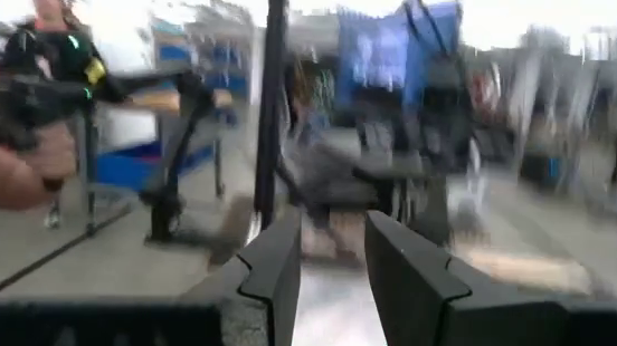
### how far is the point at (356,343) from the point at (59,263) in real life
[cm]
202.2 centimeters

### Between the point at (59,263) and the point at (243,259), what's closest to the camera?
The point at (243,259)

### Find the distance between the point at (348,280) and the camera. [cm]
80.2 centimeters

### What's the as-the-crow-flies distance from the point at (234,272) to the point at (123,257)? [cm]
238.9 centimeters

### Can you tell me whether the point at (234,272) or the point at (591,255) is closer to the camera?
The point at (234,272)

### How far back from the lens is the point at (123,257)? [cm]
213.5 centimeters

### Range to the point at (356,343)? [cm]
61.1 centimeters

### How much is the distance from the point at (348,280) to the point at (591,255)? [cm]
325.0 centimeters

